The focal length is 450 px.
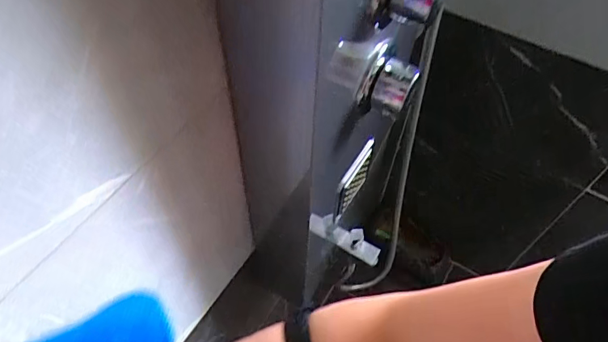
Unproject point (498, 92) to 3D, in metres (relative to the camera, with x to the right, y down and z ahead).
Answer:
(0.383, -0.156, 0.890)

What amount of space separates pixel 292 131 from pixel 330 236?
0.187 m

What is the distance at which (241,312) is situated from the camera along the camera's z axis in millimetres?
633

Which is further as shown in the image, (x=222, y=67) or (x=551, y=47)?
(x=551, y=47)

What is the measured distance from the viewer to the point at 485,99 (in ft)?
2.956

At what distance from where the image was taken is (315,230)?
68.4 cm

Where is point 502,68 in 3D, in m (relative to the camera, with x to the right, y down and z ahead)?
(0.364, -0.188, 0.826)

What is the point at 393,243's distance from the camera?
0.950 m

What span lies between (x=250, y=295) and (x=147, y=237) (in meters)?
0.308

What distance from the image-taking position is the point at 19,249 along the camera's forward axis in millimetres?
247

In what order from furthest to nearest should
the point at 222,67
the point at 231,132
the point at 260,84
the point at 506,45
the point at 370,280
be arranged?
the point at 370,280 → the point at 506,45 → the point at 260,84 → the point at 231,132 → the point at 222,67

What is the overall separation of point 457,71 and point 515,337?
22.29 inches

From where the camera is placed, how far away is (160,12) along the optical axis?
31.0 cm

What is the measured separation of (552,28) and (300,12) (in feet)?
2.164

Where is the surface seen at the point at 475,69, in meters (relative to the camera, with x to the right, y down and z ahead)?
(0.302, -0.179, 0.796)

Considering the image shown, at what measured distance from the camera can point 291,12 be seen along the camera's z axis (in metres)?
0.330

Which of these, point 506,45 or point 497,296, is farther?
point 506,45

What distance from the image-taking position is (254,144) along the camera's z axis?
63.4 cm

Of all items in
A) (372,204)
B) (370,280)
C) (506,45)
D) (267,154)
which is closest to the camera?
(267,154)

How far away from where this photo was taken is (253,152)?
650 millimetres

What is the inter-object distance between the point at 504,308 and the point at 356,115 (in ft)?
0.700

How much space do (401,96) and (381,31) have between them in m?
0.061

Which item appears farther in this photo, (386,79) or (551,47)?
(551,47)
